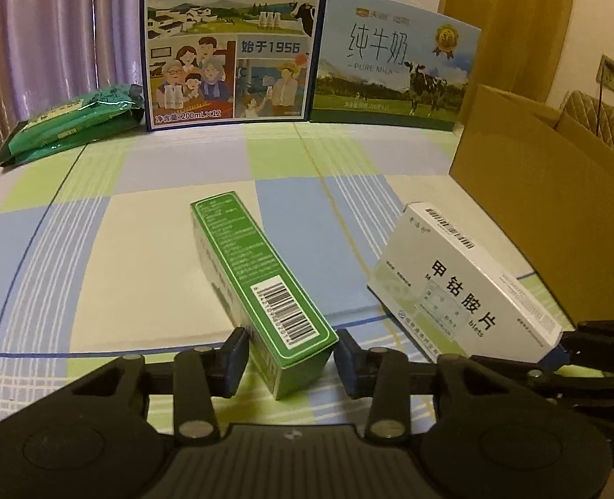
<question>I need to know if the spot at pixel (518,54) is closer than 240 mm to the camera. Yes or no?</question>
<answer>No.</answer>
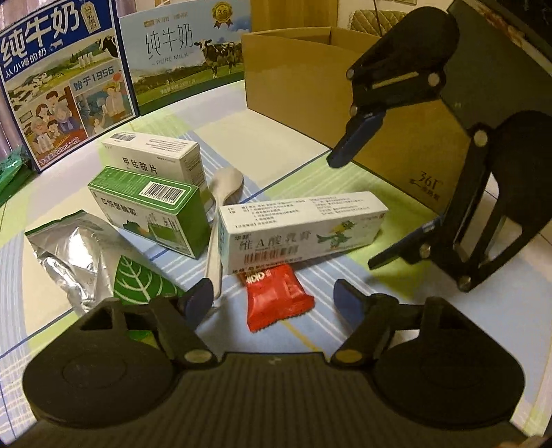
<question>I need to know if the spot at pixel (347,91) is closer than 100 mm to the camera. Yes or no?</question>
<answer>No.</answer>
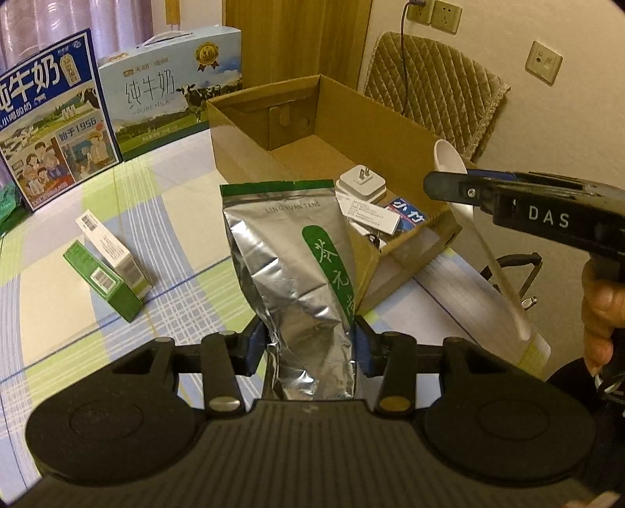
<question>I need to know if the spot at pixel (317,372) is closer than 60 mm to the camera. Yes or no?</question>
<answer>No.</answer>
